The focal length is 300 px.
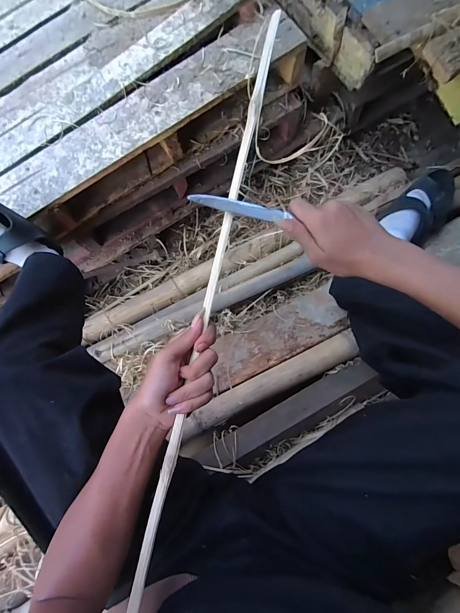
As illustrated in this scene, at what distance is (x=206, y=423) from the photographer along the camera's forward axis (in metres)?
0.582

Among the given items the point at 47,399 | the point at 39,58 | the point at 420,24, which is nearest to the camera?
the point at 47,399

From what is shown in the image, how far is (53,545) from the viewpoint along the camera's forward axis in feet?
1.009

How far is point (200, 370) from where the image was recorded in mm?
317

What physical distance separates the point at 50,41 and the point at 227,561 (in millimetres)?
1054

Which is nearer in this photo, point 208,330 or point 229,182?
point 208,330

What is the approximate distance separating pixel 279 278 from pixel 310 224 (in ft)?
1.050

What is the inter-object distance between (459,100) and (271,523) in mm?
768

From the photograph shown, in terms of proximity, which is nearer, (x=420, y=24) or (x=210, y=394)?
(x=210, y=394)

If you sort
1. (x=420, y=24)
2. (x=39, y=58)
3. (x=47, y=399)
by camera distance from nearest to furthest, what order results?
(x=47, y=399), (x=420, y=24), (x=39, y=58)

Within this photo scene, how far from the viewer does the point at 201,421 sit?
0.583 meters

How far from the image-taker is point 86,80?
0.659 m

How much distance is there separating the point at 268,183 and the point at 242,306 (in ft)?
1.448

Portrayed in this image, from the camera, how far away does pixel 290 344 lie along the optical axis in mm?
626

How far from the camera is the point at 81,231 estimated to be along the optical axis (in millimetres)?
732

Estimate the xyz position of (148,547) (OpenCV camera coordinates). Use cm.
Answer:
(-8.4, 25.0, 30.2)

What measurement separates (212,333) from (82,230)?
56.9 cm

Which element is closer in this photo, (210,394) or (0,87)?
(210,394)

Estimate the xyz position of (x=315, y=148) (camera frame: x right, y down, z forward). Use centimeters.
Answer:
(25.3, -46.6, 91.8)

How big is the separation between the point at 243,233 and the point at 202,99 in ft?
1.242

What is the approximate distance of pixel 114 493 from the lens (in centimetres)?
31.3

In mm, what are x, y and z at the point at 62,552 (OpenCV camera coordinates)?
(-173, 255, 298)

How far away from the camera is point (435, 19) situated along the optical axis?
0.503 meters
